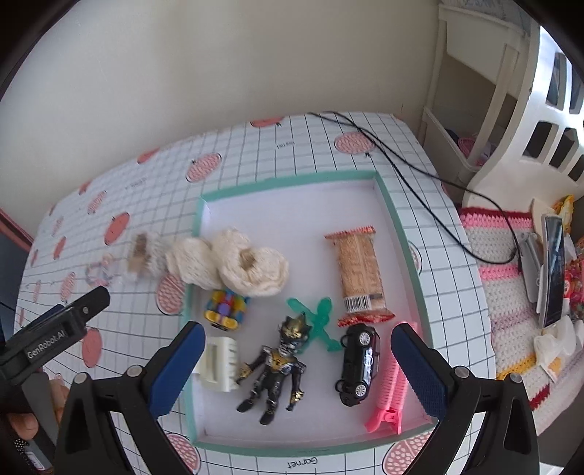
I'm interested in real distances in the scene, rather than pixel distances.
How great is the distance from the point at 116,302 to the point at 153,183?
278mm

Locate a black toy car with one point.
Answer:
[360,363]

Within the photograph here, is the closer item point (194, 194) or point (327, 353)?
point (327, 353)

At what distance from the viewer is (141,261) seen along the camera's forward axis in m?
0.296

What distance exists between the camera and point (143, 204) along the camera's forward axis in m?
0.392

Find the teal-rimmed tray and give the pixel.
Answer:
[397, 234]

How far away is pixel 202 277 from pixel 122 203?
1.177 ft

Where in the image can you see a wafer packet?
[360,272]

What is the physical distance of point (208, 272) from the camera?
246 mm

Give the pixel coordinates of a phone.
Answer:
(552,263)

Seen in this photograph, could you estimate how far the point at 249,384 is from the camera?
215 millimetres

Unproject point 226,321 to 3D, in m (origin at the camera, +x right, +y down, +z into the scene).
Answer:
(-0.072, 0.078, 0.227)

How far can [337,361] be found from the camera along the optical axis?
22.1 cm

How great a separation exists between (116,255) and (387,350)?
1.511 feet

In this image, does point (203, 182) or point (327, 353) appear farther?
point (203, 182)

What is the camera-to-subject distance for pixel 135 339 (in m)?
0.247

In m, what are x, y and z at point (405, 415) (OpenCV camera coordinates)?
(0.122, 0.181, 0.173)

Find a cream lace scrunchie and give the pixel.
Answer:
(252, 266)

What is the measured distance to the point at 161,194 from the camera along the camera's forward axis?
1.303 feet

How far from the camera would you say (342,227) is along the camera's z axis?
310 mm

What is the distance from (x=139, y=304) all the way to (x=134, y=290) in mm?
29

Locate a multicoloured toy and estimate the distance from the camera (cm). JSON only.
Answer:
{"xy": [228, 309], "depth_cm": 23.5}
